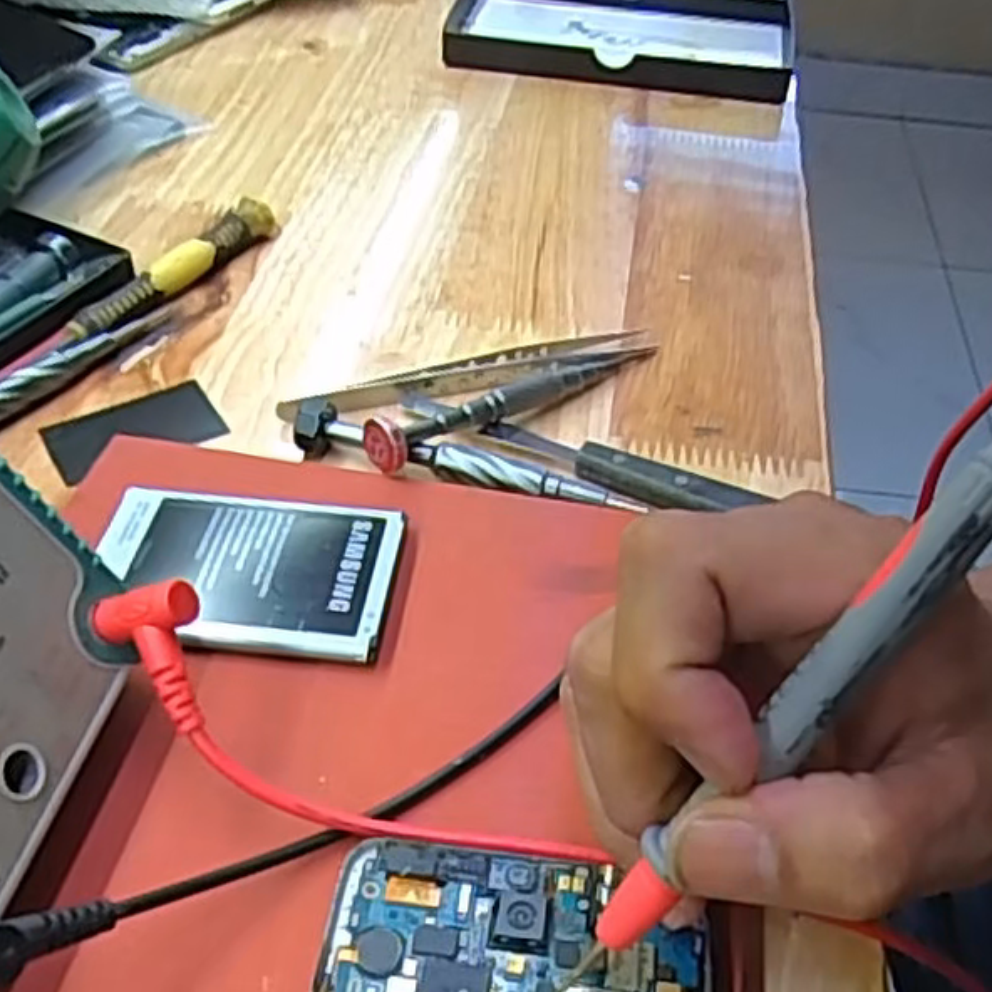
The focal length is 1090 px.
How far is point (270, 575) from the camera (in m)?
0.286
